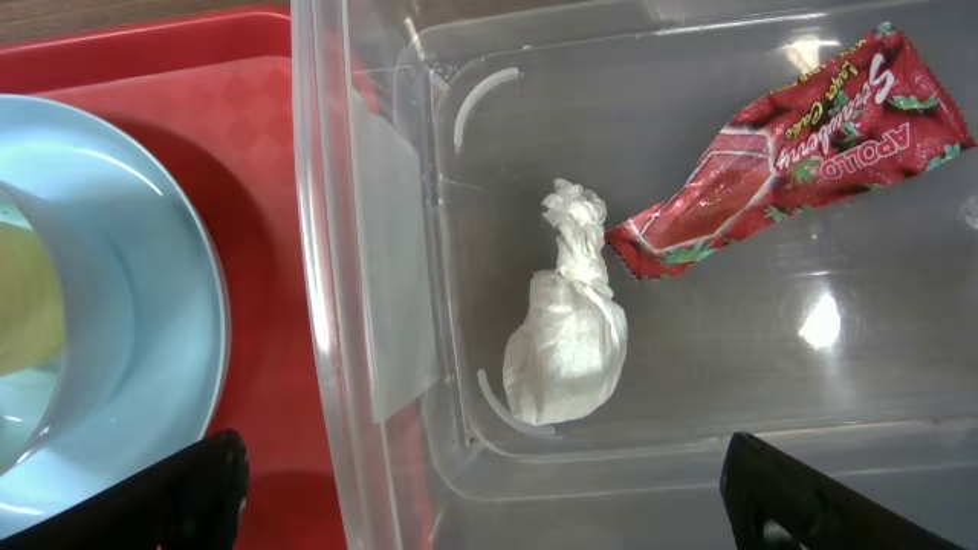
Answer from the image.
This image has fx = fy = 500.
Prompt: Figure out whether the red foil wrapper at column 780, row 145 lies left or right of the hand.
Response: right

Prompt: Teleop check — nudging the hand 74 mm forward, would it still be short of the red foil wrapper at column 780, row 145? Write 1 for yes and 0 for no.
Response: 1

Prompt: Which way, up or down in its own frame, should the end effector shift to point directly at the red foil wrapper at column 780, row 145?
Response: up

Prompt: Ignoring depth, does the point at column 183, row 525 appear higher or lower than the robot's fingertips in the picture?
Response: lower

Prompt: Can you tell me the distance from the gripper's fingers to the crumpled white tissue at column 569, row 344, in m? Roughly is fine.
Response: 0.07 m

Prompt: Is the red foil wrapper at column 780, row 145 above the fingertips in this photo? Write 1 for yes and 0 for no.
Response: 1

